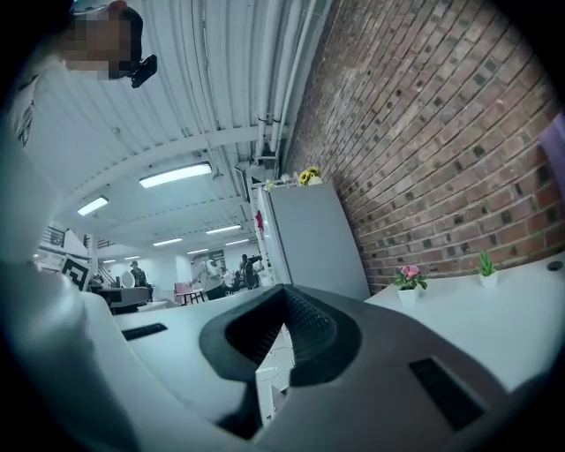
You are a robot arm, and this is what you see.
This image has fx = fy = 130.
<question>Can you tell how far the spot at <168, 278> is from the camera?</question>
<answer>4.16 metres</answer>
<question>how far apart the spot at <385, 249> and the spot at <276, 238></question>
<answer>0.67 metres</answer>
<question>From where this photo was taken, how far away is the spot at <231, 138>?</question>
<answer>1.71 metres</answer>
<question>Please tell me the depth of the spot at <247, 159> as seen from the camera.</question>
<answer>2.44 metres</answer>
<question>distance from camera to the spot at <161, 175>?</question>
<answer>1.58 metres</answer>
